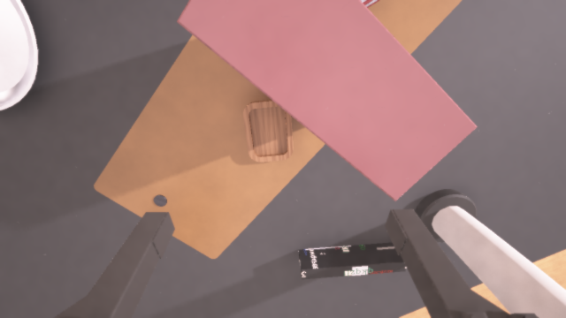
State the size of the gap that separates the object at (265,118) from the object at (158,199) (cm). 15.1 cm.
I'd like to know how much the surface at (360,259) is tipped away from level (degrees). 90 deg.
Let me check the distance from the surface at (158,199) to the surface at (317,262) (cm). 26.5 cm.
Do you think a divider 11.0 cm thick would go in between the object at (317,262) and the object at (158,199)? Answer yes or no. Yes.
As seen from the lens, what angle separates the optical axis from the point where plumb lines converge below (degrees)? 21 deg.
